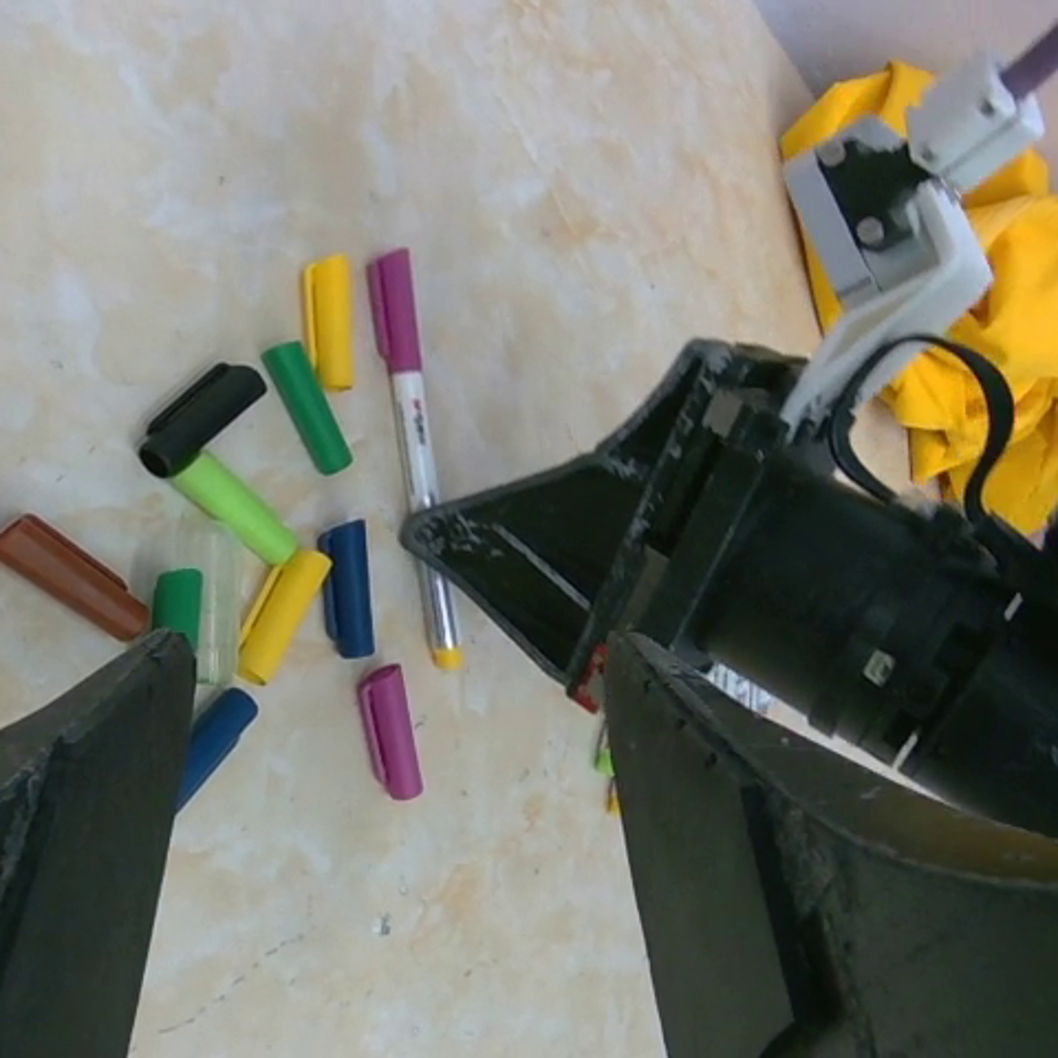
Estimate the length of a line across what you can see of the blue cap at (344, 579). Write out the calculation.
True span ≈ 4.0 cm
Edges: (341, 526), (350, 658)
Span in pixels = √((350 - 341)² + (658 - 526)²) = 132 px
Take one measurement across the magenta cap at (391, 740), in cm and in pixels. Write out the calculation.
True span ≈ 4.1 cm
Edges: (377, 671), (403, 799)
Span in pixels = √((403 - 377)² + (799 - 671)²) = 131 px
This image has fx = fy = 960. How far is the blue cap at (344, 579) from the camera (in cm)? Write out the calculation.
Distance = focal length · true span / span in pixels = 960 · 4.0 / 132 = 29.1 cm
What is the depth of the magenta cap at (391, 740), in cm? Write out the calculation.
Distance = focal length · true span / span in pixels = 960 · 4.1 / 131 = 30.0 cm
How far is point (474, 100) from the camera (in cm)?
36.9
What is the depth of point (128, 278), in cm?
25.3
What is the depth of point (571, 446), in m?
0.397
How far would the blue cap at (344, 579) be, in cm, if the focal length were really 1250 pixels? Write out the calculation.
Distance = focal length · true span / span in pixels = 1250 · 4.0 / 132 = 37.9 cm
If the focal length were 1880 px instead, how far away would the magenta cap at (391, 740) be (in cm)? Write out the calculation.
Distance = focal length · true span / span in pixels = 1880 · 4.1 / 131 = 58.8 cm
